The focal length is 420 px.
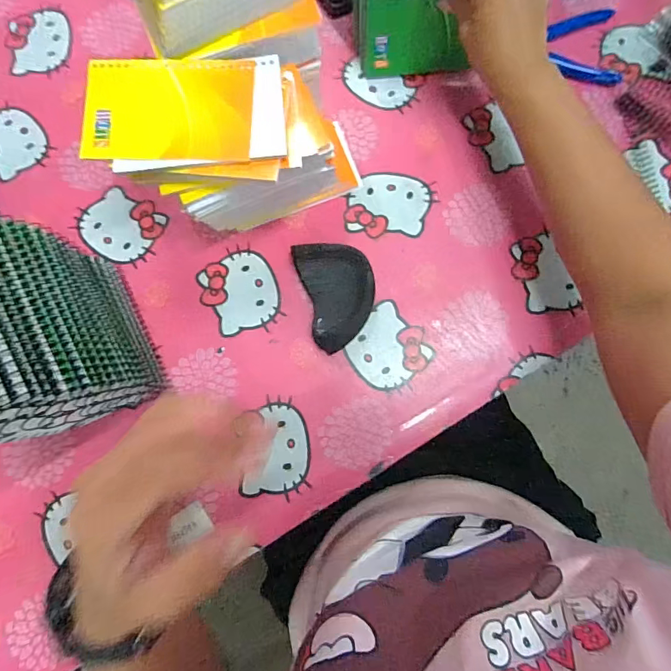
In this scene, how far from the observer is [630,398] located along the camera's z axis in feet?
0.961

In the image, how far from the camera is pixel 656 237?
285 millimetres

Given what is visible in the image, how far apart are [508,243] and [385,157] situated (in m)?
0.153

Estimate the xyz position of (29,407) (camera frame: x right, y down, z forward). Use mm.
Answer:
(-156, 37, 215)

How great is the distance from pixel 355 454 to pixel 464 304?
0.177 meters

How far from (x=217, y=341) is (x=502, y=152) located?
1.135 ft

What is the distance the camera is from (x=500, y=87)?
1.182 feet

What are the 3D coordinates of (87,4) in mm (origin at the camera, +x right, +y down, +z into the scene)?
(-278, -372, 475)

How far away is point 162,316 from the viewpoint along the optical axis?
412 mm

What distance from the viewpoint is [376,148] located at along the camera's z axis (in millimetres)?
441

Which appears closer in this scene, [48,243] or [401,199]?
[48,243]

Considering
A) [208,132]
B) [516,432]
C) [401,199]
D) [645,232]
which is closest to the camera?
[645,232]

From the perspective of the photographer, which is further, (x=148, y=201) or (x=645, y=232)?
(x=148, y=201)

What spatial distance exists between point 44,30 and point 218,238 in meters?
0.323

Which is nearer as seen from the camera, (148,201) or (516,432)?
(148,201)

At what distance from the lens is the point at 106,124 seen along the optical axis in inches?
12.82

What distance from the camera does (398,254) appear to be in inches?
16.62

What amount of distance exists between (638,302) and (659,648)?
8.15 inches

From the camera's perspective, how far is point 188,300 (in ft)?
1.368

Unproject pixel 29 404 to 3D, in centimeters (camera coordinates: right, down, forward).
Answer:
(-15.6, 3.5, 21.6)

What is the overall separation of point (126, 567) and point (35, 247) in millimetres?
238

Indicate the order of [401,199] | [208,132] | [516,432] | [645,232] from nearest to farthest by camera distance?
[645,232], [208,132], [401,199], [516,432]

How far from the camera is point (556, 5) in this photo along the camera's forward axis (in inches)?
18.47
